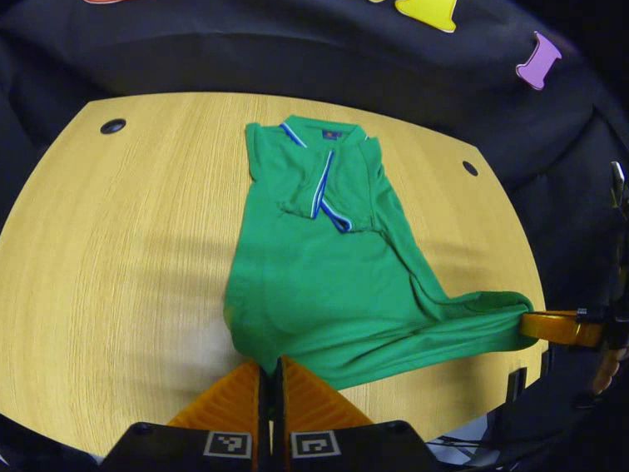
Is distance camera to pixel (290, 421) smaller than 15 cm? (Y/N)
Y.

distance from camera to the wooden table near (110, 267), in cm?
Around 23.5 cm.

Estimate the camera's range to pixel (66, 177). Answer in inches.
Looks like 10.4 in.

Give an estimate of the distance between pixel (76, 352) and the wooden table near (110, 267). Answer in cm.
The distance is about 12.3 cm.

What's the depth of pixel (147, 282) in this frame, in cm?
Somewhere near 24.2 cm.

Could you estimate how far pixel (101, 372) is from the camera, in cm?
About 17.4 cm.

